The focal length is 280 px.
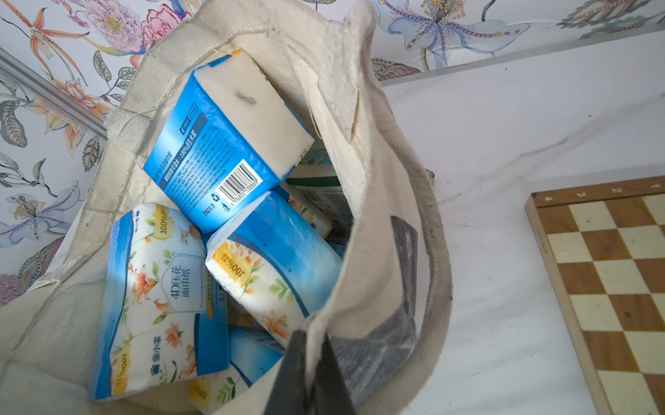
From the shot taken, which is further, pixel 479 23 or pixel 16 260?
pixel 16 260

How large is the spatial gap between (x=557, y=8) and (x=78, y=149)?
3.511 ft

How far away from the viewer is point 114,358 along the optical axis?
0.177m

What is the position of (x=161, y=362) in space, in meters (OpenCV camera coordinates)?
(-0.113, 0.095, 0.181)

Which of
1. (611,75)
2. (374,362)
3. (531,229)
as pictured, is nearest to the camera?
(374,362)

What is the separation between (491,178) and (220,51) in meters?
0.328

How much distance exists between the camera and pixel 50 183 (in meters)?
0.659

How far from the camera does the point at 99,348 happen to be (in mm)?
193

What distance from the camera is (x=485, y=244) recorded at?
33.0cm

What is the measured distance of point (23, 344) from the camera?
7.22 inches

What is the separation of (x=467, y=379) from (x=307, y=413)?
0.278 metres

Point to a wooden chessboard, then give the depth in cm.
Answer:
(629, 295), 25.4 cm

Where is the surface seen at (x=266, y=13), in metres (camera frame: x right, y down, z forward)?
(-0.043, -0.117, 0.170)

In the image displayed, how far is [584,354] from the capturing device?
0.257 meters

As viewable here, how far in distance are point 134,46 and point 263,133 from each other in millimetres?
545

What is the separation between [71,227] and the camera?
67.9 cm

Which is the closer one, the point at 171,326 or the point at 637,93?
the point at 171,326

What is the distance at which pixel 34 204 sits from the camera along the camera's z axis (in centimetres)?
63.1
